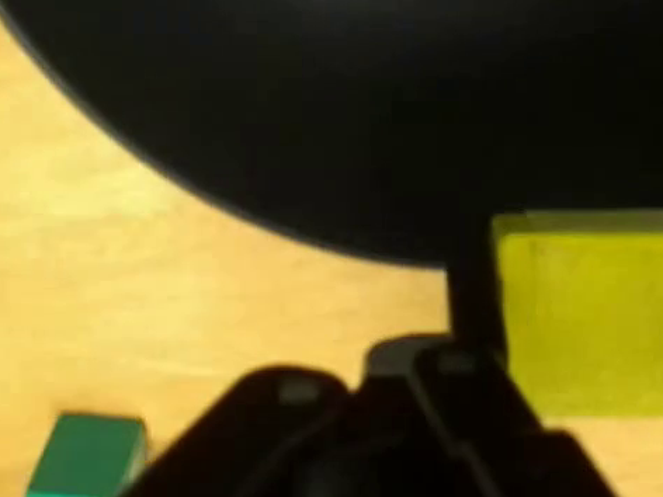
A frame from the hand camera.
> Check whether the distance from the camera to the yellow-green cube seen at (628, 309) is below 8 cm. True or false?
False
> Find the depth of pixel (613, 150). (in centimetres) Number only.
20
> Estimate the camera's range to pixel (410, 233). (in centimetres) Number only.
19
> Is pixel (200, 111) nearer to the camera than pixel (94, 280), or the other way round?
pixel (200, 111)
